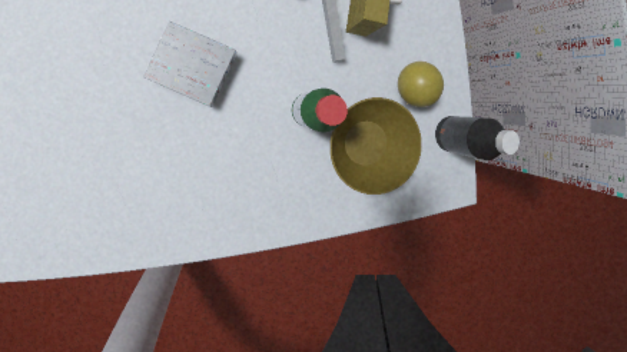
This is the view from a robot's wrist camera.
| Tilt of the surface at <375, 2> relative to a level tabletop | 0° |
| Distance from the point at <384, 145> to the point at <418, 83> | 107 millimetres |
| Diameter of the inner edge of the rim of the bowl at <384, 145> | 124 millimetres |
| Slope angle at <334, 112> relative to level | 0° |
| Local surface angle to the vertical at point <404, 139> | 33° |
